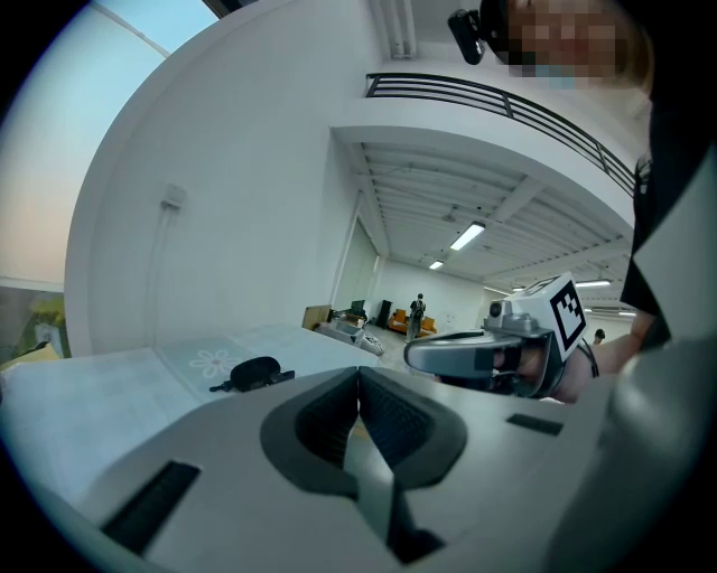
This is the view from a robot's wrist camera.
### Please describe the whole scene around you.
I'm in a large white-walled room with an upper balcony and strip lights on the ceiling further back. A table with a pale covering is in front of me with a small black object on it, and a person in dark clothing is close by on the right. In the background there is orange seating and another person standing.

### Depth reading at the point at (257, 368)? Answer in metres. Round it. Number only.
0.4

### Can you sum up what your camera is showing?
My camera shows a bright white room with a balcony, a pale table holding a small black object, and a person on the right with a gripper-like device at their hand.

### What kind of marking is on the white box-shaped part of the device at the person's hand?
It has a black and white square marker pattern.

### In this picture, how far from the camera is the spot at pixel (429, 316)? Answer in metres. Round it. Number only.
4.1

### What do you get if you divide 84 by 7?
84 divided by 7 is 12.

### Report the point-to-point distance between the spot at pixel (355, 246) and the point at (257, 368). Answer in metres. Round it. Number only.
2.5

